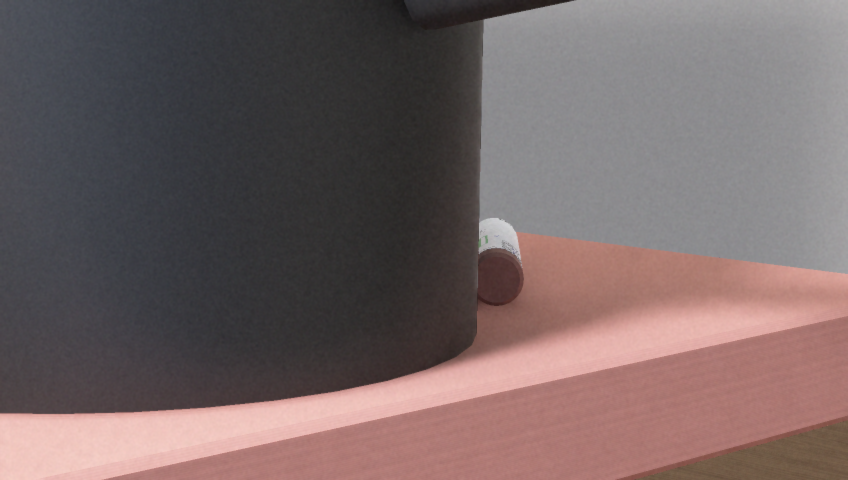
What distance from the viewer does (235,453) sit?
0.381 m

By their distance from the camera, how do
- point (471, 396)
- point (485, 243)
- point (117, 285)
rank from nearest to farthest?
point (117, 285) → point (471, 396) → point (485, 243)

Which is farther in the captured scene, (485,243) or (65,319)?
(485,243)

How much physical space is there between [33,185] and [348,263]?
0.216ft

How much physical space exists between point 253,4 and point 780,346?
0.170 meters

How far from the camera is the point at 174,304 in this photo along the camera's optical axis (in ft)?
1.315

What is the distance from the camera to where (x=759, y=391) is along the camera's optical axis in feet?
1.612

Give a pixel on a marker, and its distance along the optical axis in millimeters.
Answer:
(498, 263), 518 millimeters

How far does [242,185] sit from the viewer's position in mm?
402

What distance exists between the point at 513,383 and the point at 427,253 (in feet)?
0.108

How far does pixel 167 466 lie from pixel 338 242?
67mm

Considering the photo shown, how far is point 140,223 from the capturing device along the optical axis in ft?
1.302

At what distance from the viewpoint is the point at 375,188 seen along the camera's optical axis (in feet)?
1.379

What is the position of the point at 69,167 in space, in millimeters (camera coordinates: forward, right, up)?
(394, -68, 14)

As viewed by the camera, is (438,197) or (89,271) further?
(438,197)

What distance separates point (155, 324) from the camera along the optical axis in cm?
40.1

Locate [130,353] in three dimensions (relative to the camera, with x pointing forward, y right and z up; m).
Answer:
(0.400, -0.057, -0.022)

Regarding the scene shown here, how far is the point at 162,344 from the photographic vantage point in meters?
0.402
